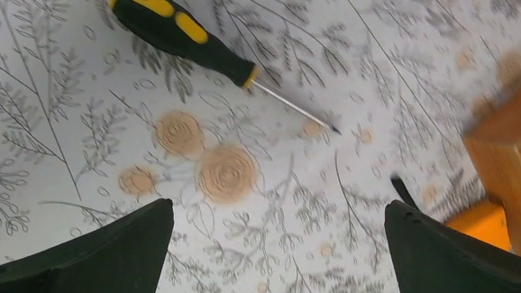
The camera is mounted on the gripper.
Which way would a fan aimed from the thin metal shaft seen at (x=262, y=87) at the screwdriver seen at (x=146, y=12) push the air, right or left as seen by the camera? Answer: left
Looking at a transparency of this image from the side where it reads correctly, is the screwdriver seen at (x=146, y=12) to the left or right? Answer: left
